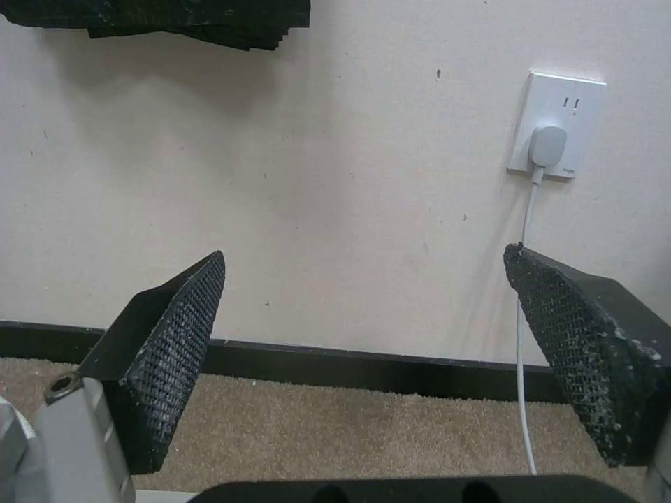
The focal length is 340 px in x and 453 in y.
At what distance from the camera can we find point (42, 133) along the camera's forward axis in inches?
17.02

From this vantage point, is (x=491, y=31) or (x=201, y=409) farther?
(x=201, y=409)

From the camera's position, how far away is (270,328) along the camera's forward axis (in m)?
0.55

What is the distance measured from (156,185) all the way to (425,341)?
43.9cm

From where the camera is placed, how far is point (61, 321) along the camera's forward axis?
1.803 ft

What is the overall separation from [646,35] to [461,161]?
215mm

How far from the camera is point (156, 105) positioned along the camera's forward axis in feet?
1.37

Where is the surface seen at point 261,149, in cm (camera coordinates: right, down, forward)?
(-9.7, -10.2, 43.9)

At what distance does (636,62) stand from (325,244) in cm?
40.7

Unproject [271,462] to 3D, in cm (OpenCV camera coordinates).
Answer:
(-9.3, 22.4, 48.7)

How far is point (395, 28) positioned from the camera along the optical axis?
1.242 ft

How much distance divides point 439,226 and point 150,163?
1.299 ft

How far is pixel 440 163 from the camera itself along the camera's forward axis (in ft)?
1.45

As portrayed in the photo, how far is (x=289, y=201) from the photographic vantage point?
18.34 inches

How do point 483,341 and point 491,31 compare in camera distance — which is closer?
point 491,31

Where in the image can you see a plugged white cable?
(521, 391)

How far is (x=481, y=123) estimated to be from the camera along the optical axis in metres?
0.42
